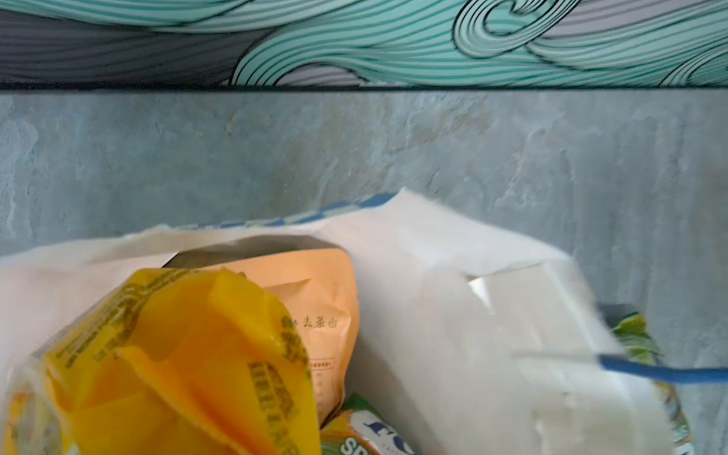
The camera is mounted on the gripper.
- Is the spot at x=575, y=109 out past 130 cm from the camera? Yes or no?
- No
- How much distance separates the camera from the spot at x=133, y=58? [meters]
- About 0.380 m from the camera.
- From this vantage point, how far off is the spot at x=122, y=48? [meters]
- I'd estimate 0.368 m.
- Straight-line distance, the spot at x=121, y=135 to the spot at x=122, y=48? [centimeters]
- Just about 7.9 cm.
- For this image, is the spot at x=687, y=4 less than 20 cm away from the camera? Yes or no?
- No
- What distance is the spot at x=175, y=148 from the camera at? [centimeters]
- 38.6 cm from the camera.
